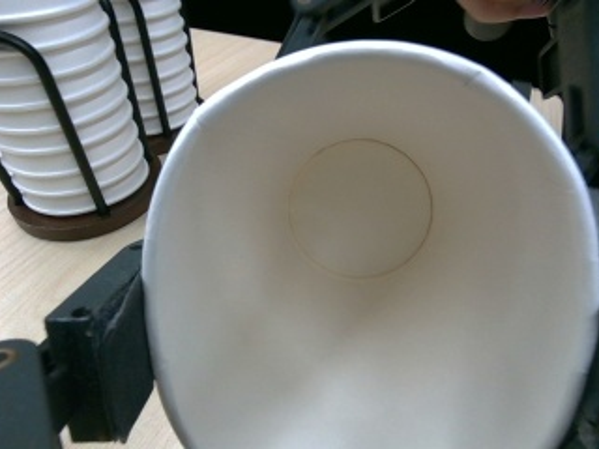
1. What's the depth of the spot at 380,388 in this frame?
(A) 94 mm
(B) 178 mm
A
2. Please tell me the depth of the spot at 188,167 as seen from the camera.
(A) 48 mm
(B) 33 mm
(C) 71 mm
C
3. State how much farther from the camera the spot at 43,57 is than the spot at 107,384.
(A) 142 mm
(B) 433 mm
(C) 248 mm
(D) 758 mm
A
